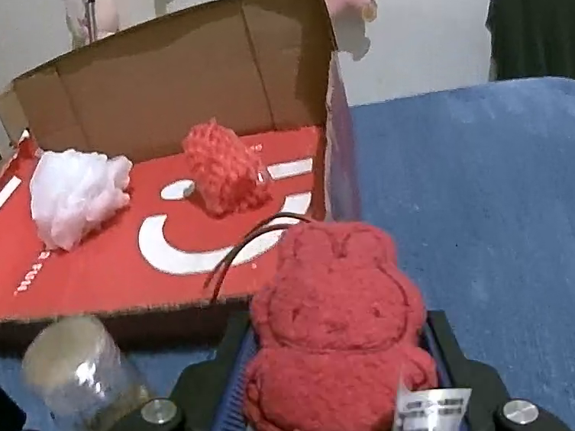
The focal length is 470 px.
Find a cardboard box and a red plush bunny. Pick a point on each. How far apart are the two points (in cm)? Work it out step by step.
Cardboard box: at (249, 62), depth ~ 40.9 cm
Red plush bunny: at (337, 317), depth ~ 9.9 cm
Difference in the image plane ~ 17.4 cm
Depth difference = 40.9 - 9.9 = 31.0 cm
Distance = sqrt(difference in the image plane**2 + depth difference**2) = sqrt(17.4**2 + 31.0**2) = 35.5 cm
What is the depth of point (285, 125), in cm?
44.0
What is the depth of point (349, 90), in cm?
137.3
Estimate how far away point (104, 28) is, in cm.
117.1
